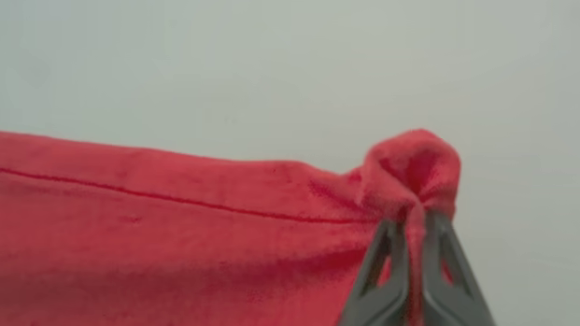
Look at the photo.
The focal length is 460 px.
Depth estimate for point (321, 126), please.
62.4 centimeters
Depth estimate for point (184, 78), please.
71.4 centimeters
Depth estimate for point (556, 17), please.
43.9 centimeters
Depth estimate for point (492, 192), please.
52.8 centimeters
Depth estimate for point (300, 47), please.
60.5 centimeters
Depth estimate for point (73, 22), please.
78.2 centimeters
